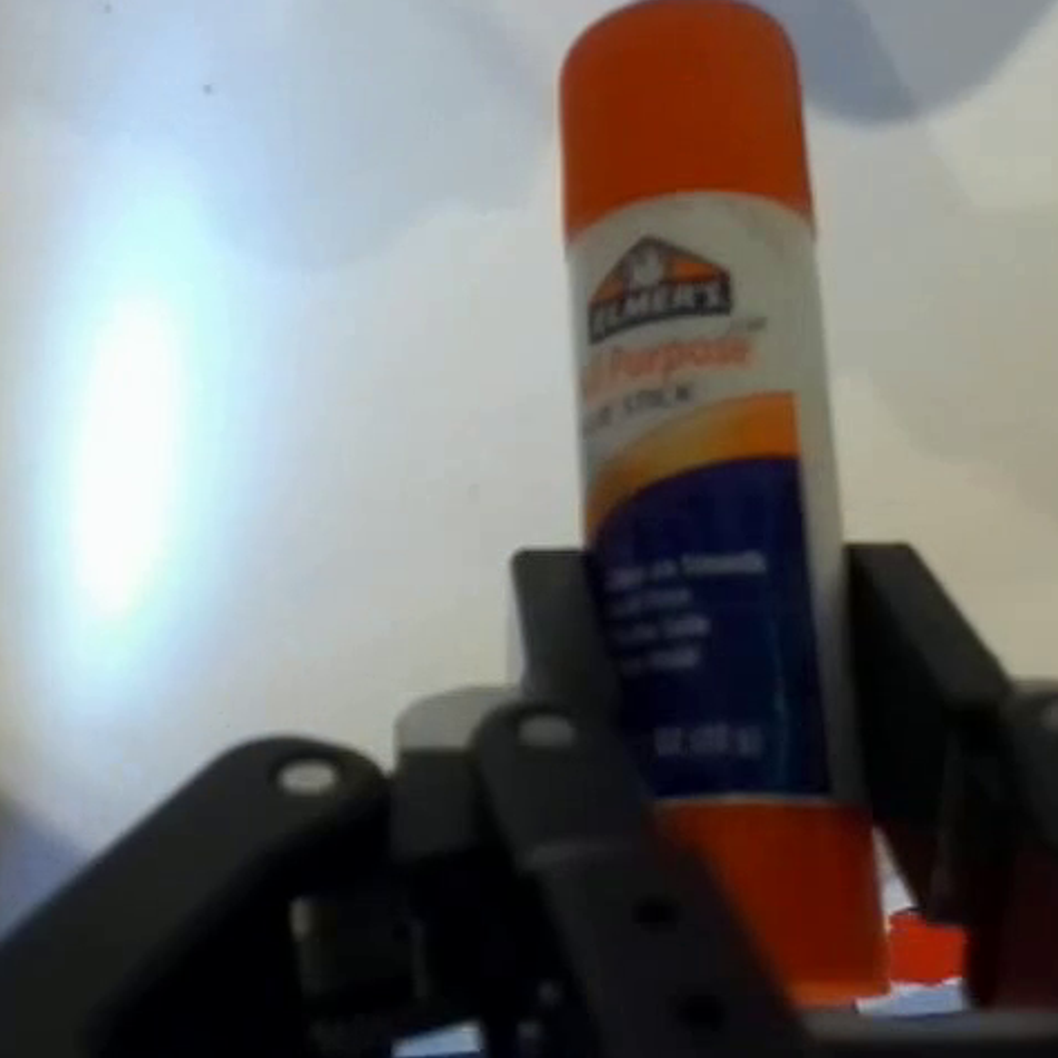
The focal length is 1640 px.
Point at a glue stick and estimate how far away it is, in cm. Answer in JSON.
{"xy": [695, 494], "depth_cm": 15.5}
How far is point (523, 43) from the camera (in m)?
0.214
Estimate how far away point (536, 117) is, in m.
0.225
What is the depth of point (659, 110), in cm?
17.1
